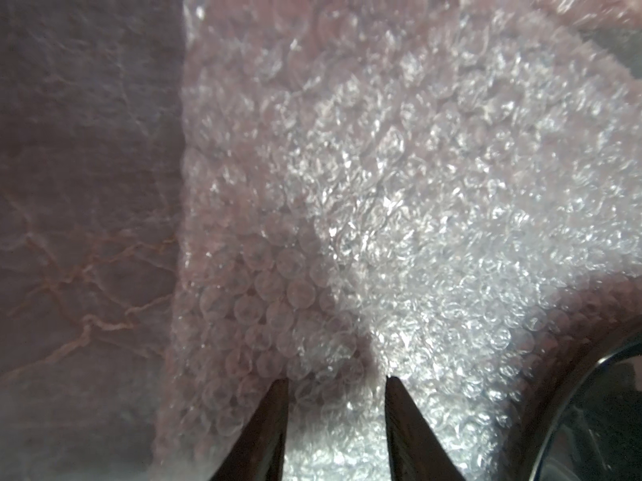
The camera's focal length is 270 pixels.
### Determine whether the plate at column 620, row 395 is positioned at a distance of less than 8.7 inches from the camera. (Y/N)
Y.

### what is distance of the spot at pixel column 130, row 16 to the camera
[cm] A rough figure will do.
About 8 centimetres.

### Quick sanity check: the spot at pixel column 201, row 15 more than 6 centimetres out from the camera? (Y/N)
Y.

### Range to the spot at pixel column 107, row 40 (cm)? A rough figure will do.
About 8 centimetres.

